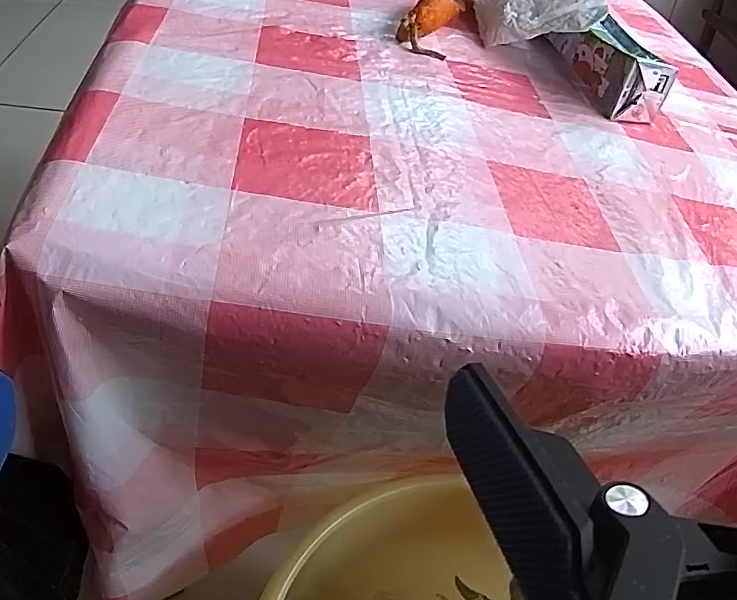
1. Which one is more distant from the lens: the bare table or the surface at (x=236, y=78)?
Not in the image.
2. distance from camera to the drink carton?
33.3 cm.
3. Is the surface at (x=130, y=536) at less than 54 cm from the camera? Answer yes or no.
Yes.
4. Depth reading at the red-and-white checked table at pixel (x=431, y=198)?
24.4 cm.
